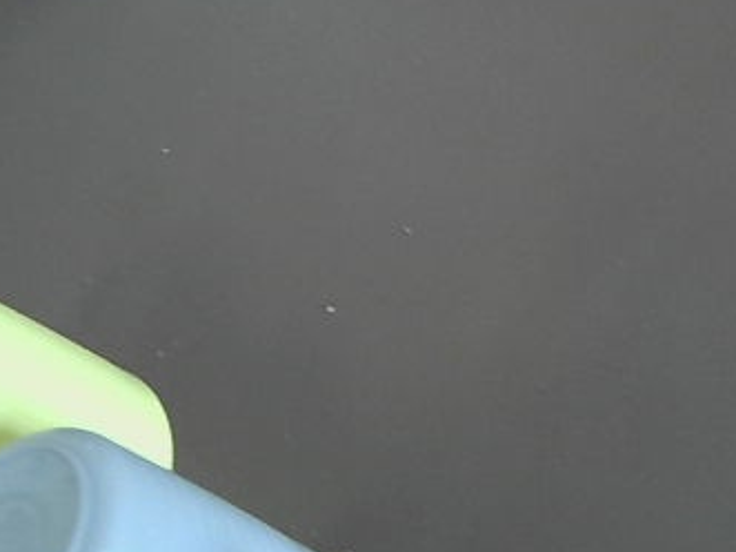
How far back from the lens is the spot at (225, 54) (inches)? The depth is 18.7 in.
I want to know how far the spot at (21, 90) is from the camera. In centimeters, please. 49.8 cm or so.
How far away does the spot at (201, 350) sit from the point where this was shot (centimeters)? That's 40.1 cm.
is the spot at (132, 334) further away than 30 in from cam No.
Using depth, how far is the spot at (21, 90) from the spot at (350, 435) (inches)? Around 10.0 in, point to point.
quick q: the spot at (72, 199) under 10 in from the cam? No.
